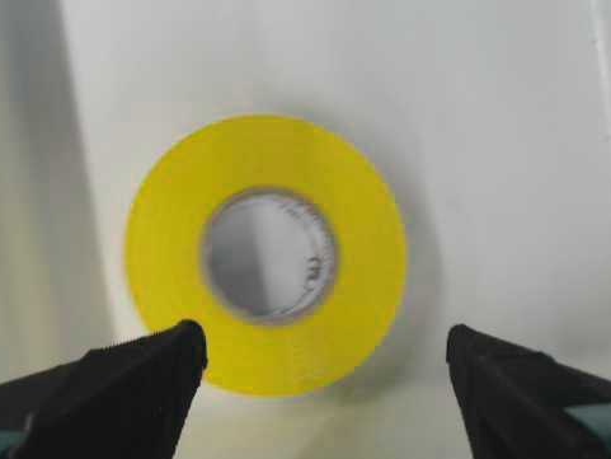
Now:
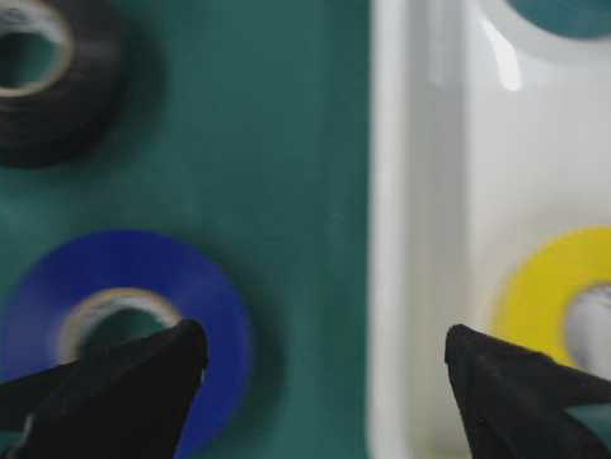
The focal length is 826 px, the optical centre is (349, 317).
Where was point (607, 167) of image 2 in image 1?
[262, 19]
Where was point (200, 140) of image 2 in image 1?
out of view
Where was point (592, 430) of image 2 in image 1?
on the gripper
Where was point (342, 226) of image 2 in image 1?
out of view
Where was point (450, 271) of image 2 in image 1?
[67, 198]
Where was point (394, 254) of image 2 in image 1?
out of view
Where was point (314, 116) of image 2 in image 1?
out of view
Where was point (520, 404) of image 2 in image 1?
on the gripper
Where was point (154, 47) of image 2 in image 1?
out of view
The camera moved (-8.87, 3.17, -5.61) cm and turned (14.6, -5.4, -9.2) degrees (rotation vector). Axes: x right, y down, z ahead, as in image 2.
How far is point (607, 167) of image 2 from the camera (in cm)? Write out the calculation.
Match in image 1: (262, 19)
Lens distortion: small
With the camera's turn undone = (262, 19) rotated by (-14.6, 5.4, 9.2) degrees = (372, 238)
Shift in x = 372 − 607 = -235 px
Pixels from centre = 372 − 349 = 23 px
Depth = (focal length × move right − pixels from centre × move ahead) ÷ shift = (826 × (-8.87) − 23 × (-5.61)) ÷ (-235) = (-7326.62 − (-129.03)) ÷ (-235) = -7197.59 ÷ (-235) = 30.6 cm
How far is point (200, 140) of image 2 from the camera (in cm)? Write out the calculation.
Match in image 1: out of view, so can't triangulate
Estimated depth ≈ 28.7 cm
